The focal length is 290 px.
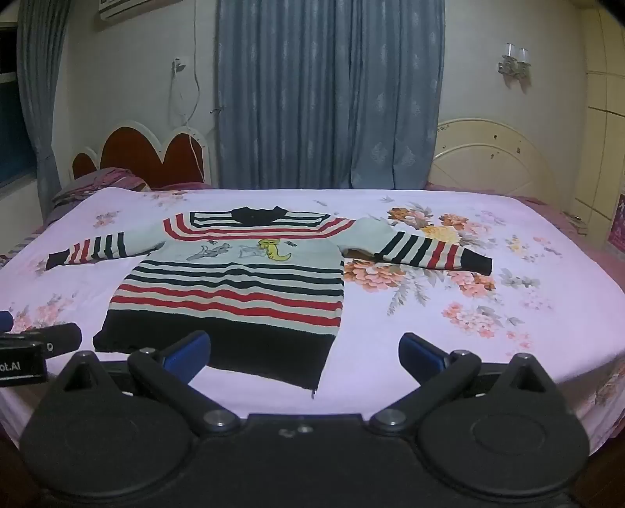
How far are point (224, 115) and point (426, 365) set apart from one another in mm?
2053

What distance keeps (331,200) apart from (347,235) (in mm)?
264

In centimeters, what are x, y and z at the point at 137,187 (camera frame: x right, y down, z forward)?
(-113.8, -53.4, 162.8)

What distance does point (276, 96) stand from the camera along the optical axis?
1.678 metres

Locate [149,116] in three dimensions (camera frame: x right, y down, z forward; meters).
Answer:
(-1.213, -1.150, 1.735)

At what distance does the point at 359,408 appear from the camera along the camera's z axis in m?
0.307

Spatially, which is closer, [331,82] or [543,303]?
[543,303]

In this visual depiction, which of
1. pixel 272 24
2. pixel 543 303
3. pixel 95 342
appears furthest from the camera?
pixel 272 24

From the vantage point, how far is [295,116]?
175.1 cm

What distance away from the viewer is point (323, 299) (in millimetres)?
476

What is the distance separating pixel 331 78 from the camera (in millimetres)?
1623

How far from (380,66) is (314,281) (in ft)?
5.773

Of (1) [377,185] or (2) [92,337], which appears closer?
(2) [92,337]

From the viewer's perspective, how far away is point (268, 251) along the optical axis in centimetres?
62.3

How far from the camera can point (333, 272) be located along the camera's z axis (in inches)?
21.48

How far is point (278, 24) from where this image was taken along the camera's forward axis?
141.3 cm

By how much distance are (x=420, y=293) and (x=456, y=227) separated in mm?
363

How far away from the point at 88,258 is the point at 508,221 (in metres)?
1.229

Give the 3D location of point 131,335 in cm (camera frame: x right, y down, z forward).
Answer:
(-28.0, 10.6, 38.7)

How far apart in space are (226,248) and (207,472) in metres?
0.619

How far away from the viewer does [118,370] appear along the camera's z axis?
0.076 meters

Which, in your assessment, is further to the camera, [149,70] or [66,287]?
[149,70]

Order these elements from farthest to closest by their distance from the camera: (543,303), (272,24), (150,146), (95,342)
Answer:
(150,146)
(272,24)
(543,303)
(95,342)
